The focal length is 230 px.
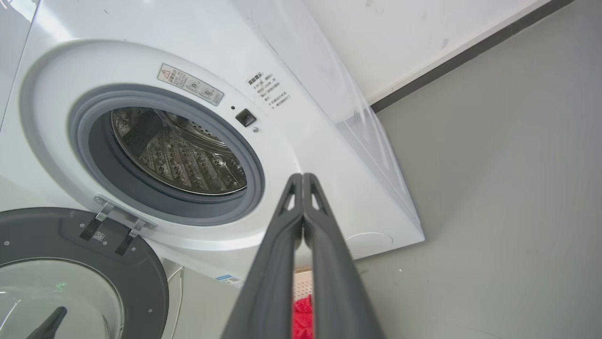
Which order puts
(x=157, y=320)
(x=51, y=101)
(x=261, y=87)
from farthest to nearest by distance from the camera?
(x=157, y=320) → (x=51, y=101) → (x=261, y=87)

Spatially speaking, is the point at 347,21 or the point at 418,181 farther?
the point at 347,21

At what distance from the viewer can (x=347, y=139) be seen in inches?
13.68

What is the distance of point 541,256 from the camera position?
388 mm

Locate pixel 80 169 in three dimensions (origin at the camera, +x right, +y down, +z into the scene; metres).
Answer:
(-0.428, 0.007, 0.438)

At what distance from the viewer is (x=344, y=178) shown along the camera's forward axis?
38.5 cm

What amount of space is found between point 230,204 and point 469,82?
823 millimetres

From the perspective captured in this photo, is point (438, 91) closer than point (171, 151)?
No

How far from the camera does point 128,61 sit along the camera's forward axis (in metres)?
0.29

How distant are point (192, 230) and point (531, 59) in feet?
3.42

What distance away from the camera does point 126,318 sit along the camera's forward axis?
0.49 metres

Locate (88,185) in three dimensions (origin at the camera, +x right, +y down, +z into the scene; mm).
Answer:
(-442, 42, 473)

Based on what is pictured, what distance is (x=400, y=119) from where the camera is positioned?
33.48 inches

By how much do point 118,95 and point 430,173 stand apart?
2.315ft

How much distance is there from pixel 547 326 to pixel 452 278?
15.3 cm

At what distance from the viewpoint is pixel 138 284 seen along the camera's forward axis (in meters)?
0.52

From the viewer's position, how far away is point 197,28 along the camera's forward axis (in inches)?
9.55

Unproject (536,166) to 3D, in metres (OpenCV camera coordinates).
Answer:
(0.509, 0.003, 0.474)

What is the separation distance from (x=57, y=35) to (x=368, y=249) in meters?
0.64

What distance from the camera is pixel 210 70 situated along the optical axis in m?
0.27

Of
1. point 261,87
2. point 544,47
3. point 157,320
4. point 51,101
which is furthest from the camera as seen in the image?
point 544,47

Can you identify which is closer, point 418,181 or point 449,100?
point 418,181

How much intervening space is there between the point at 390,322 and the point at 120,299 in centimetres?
59.1
